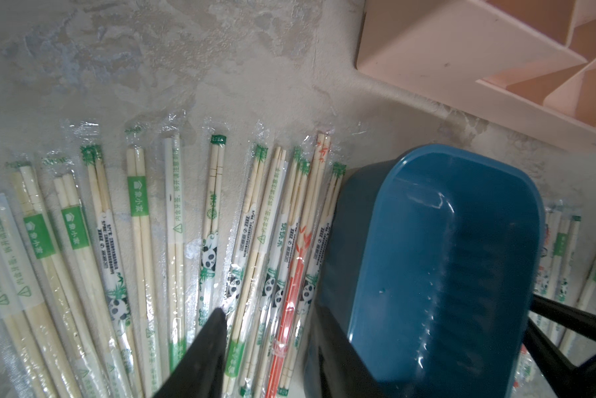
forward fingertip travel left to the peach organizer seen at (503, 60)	10 centimetres
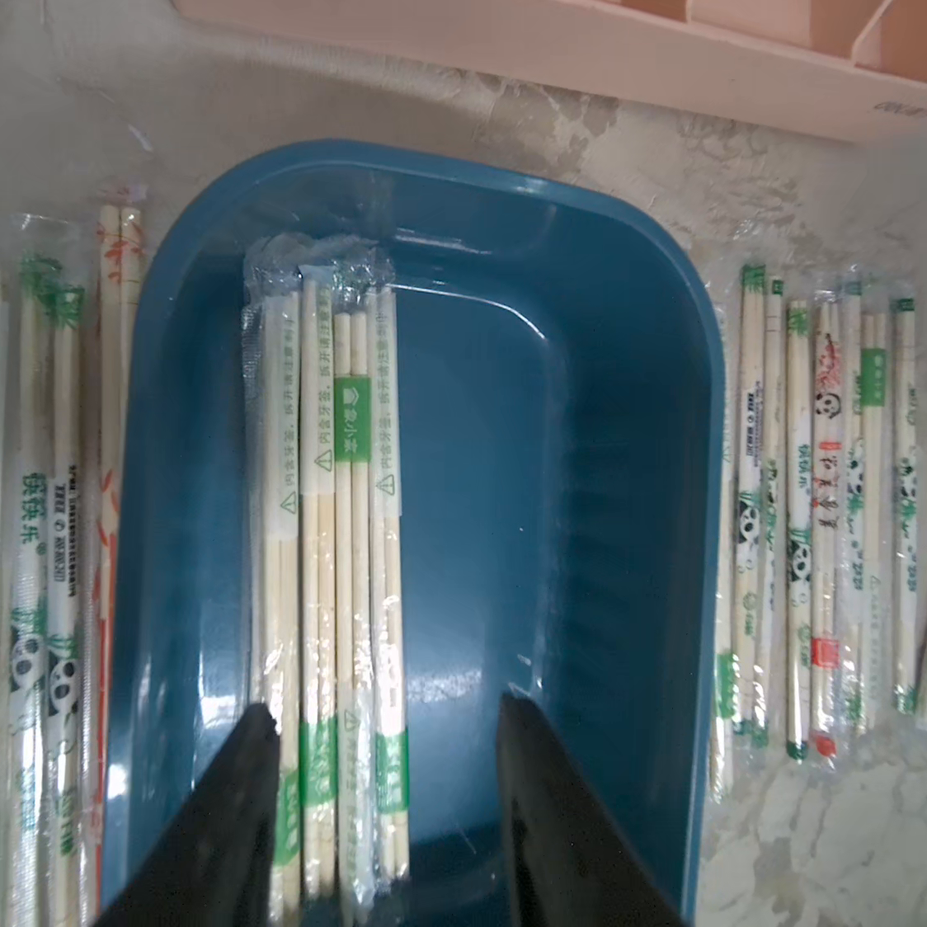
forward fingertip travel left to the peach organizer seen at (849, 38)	18 centimetres
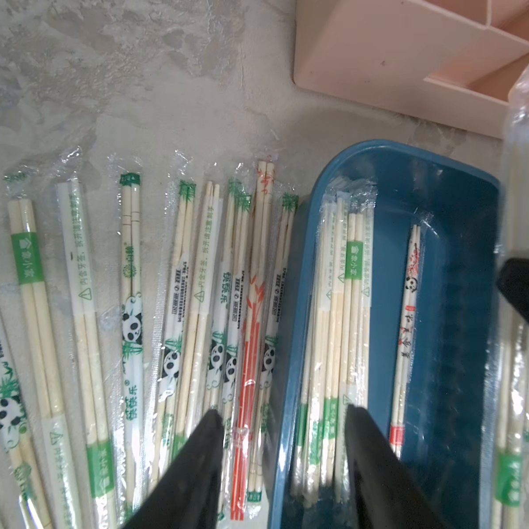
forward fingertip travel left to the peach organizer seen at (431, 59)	15 centimetres
